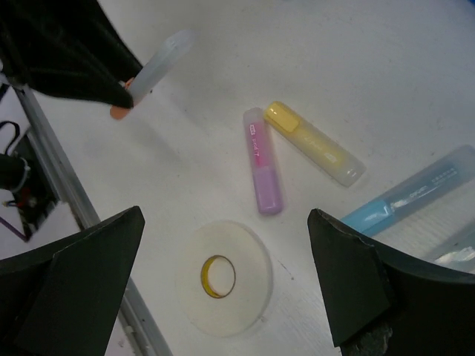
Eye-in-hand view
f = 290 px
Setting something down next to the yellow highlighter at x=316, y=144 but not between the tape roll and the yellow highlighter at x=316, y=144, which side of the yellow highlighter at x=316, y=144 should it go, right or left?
right
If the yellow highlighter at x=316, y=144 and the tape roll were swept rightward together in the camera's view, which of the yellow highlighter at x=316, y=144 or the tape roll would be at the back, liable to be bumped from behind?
the tape roll
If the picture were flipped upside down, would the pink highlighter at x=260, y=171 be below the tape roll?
yes
